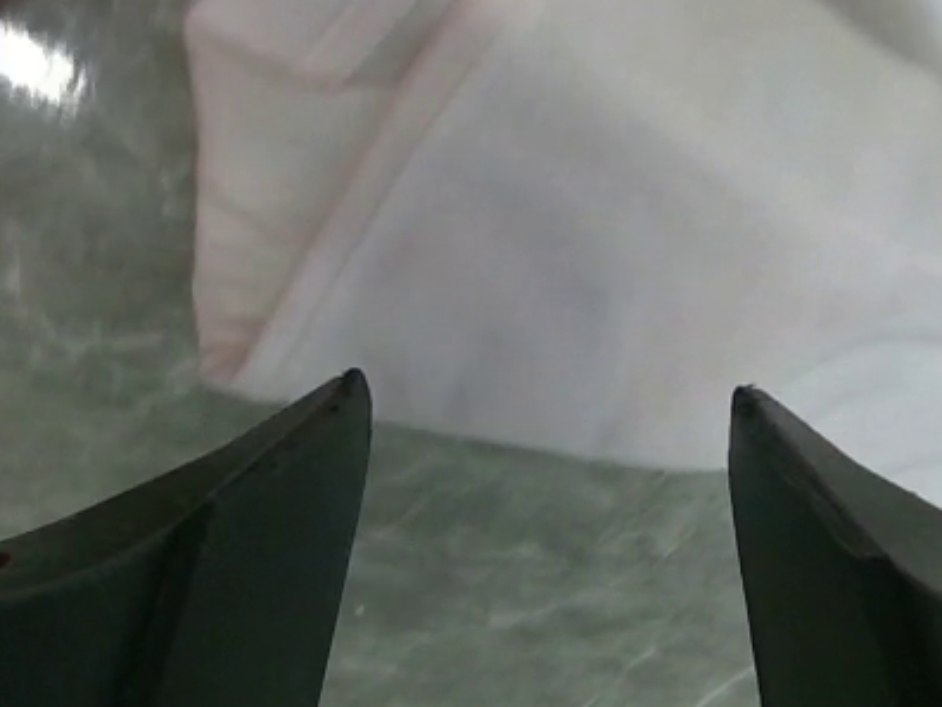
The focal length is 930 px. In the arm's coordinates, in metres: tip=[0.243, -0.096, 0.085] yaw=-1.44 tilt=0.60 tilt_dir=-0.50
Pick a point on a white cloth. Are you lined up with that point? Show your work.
White cloth: at (812, 126)
Where the gripper would land, going straight down: (444, 256)
Error right in the picture ≈ 0.093 m
Error up in the picture ≈ 0.023 m
Picture right, in the arm's axes = (cos(yaw), sin(yaw)) = (cos(-1.44), sin(-1.44)) = (0.130, -0.991)
Picture up, in the arm's axes = (-sin(yaw), cos(yaw)) = (0.991, 0.130)
Move = error right * picture right + error up * picture up = 0.093 * (0.130, -0.991) + 0.023 * (0.991, 0.130) = (0.035, -0.089) m
Target = tip + move = (0.243, -0.096) + (0.035, -0.089) = (0.278, -0.185) m
Distance to move = sqrt(0.035^2 + (-0.089)^2) = 0.096 m
Lined up (within 0.02 m)? 0.096 >= 0.02, so no
